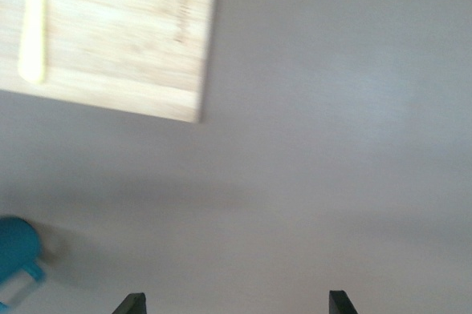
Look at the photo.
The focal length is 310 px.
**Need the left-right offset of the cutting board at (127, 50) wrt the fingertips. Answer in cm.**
13.7 centimetres to the left.

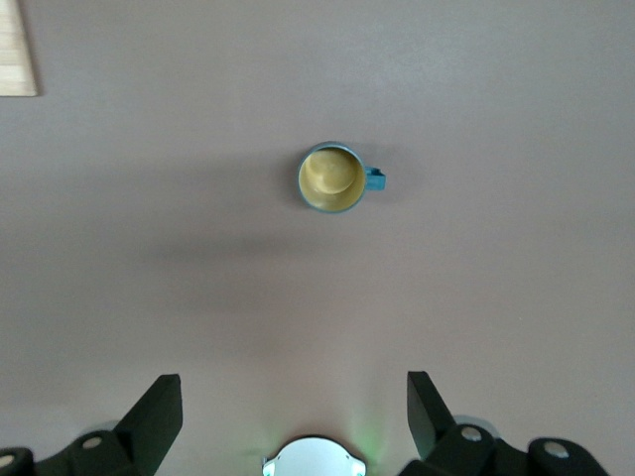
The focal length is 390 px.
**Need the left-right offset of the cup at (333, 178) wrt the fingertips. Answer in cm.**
3.4 centimetres to the right.

